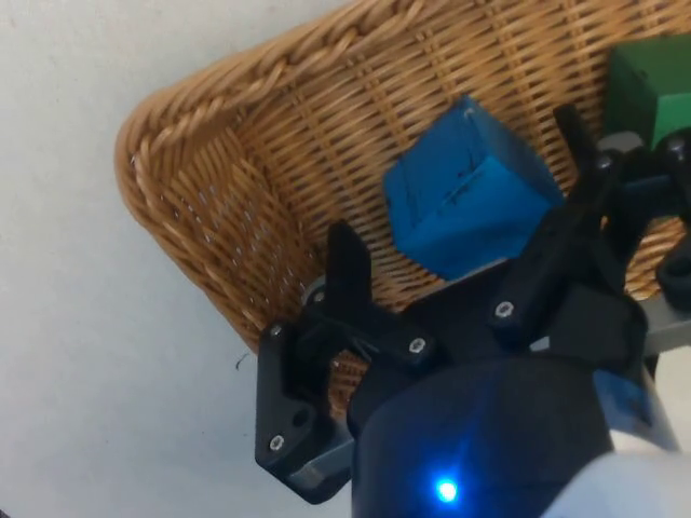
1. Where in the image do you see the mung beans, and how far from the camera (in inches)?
I don't see any mung beans in this image.
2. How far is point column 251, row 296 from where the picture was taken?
roughly 10.7 inches
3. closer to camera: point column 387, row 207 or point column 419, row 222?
point column 419, row 222
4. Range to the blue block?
roughly 9.1 inches
